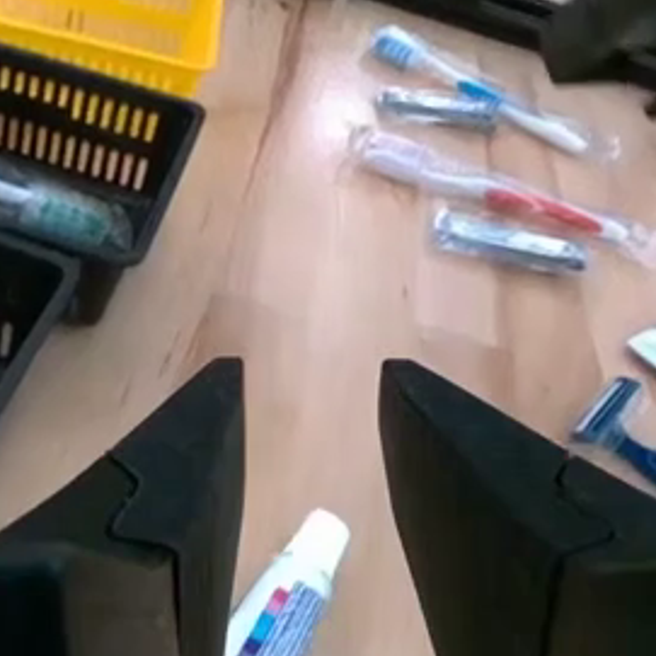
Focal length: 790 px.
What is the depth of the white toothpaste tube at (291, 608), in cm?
23.2
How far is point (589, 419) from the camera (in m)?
0.334
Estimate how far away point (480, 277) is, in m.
0.398
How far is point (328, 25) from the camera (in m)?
0.571
